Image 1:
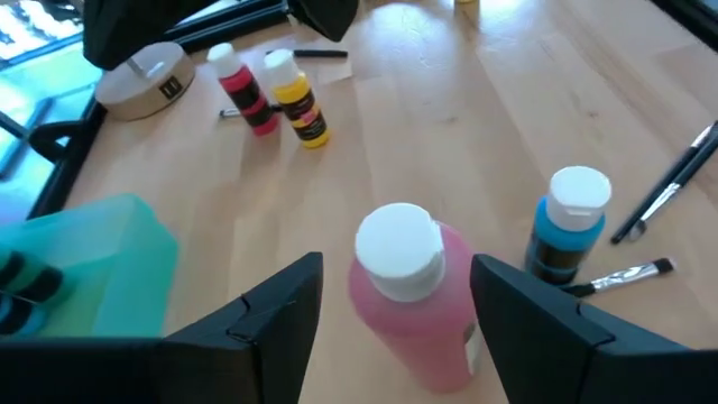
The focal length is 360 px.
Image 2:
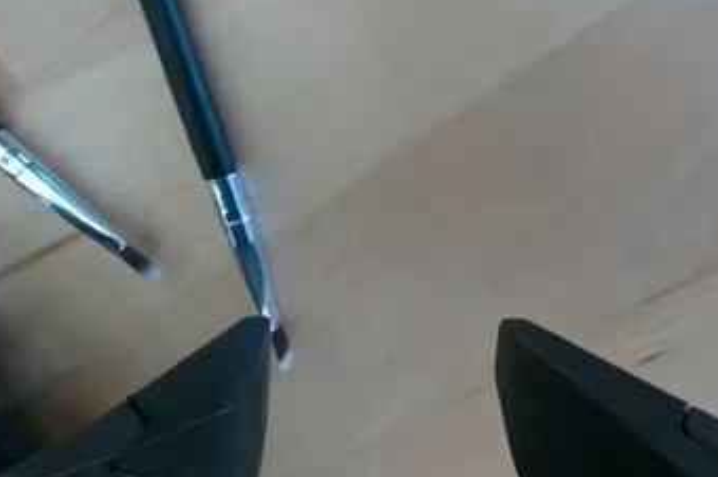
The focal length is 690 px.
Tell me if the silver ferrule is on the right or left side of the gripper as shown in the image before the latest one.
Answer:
right
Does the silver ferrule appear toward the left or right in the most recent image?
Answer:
left
